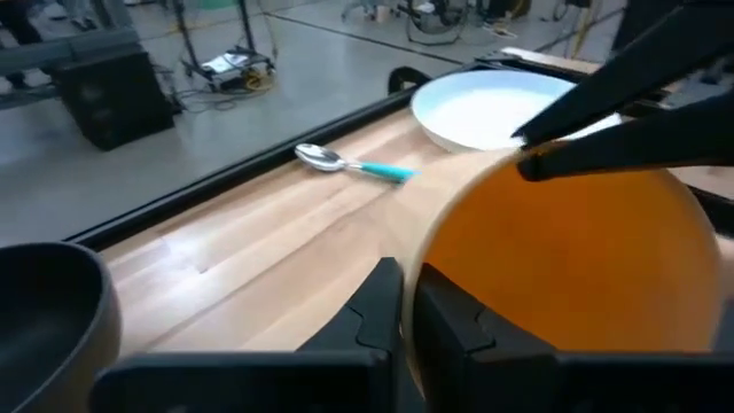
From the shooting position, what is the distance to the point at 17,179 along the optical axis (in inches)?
80.66

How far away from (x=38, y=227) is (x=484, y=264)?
2.246 meters

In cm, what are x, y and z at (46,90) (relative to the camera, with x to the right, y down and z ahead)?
(-184.0, -68.4, 209.0)

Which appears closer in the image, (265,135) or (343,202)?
(343,202)

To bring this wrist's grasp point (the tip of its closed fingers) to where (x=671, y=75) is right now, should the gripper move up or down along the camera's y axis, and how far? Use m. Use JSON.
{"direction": "up", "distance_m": 0.044}

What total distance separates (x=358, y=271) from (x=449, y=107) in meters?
0.318

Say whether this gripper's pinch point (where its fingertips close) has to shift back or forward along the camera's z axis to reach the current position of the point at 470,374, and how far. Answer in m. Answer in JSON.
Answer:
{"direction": "back", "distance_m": 0.053}

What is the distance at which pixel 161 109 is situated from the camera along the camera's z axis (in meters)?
2.209

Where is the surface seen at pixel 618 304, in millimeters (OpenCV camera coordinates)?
(85, 32, 125)

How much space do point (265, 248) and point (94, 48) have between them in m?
2.104

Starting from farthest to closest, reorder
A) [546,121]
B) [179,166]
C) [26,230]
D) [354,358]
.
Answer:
[179,166]
[26,230]
[546,121]
[354,358]

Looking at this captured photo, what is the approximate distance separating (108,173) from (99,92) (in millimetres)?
443

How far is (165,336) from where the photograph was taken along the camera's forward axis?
287 mm

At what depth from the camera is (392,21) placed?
413.8cm

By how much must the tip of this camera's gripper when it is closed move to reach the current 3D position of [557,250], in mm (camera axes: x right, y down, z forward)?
(62, -4, 32)

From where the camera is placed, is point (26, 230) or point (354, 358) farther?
point (26, 230)

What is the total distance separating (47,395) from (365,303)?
208mm

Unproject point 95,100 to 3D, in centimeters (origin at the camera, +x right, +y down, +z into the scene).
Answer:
(-144.6, -58.0, 193.8)

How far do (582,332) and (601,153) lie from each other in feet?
0.254

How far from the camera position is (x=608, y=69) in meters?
0.074

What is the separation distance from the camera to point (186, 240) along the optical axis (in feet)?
1.227

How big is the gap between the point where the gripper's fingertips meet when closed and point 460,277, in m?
0.051

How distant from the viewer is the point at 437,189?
0.101m

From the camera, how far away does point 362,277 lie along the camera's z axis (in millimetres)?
331

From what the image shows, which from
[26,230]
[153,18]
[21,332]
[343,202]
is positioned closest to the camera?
[21,332]

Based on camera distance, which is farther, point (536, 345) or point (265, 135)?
point (265, 135)

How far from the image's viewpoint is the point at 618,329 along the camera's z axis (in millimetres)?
124
